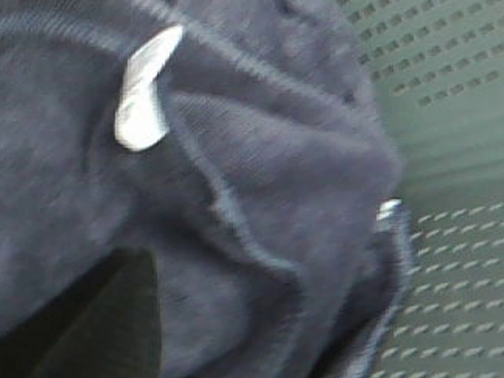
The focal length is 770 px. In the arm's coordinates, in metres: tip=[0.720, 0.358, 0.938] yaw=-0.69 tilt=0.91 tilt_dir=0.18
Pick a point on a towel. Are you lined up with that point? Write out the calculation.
Towel: pixel (39, 227)
Going straight down, the gripper lands at: (43, 308)
Gap right in the image ≈ -0.003 m
Gap up in the image ≈ 0.022 m
Image right, in the arm's axes = (cos(yaw), sin(yaw)) = (cos(-0.69), sin(-0.69)) = (0.771, -0.637)
Image up, in the arm's axes = (-sin(yaw), cos(yaw)) = (0.637, 0.771)
Move = gap right · image right + gap up · image up = -0.003 · (0.771, -0.637) + 0.022 · (0.637, 0.771) = (0.012, 0.019) m
New position = tip + move = (0.720, 0.358) + (0.012, 0.019) = (0.732, 0.377) m
Distance to move = √(0.012² + 0.019²) = 0.022 m
Lined up (within 0.02 m)? 0.022 ≥ 0.02, so no
